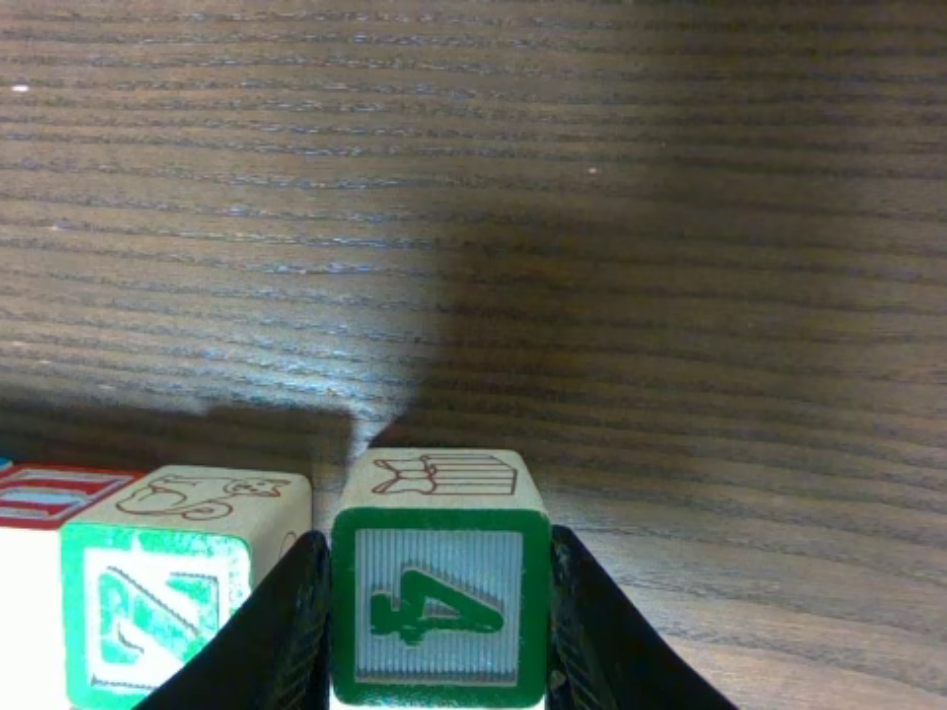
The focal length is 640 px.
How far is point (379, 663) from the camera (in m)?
0.082
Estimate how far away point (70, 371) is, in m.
0.124
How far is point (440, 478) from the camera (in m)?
0.098
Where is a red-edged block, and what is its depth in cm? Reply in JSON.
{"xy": [34, 494], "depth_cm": 11.0}
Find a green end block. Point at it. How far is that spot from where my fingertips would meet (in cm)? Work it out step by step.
Where the fingertips would meet: pixel (424, 587), depth ≈ 9.5 cm
Green end block: pixel (438, 570), depth ≈ 8.3 cm
Forward = object depth - fingertip depth = 8.3 - 9.5 = -1.2 cm
Right of the fingertips ≈ 0.2 cm
Down from the fingertips ≈ -0.7 cm
Distance = sqrt(forward^2 + right^2 + down^2) = sqrt((-1.2)^2 + 0.2^2 + (-0.7)^2) = 1.4 cm
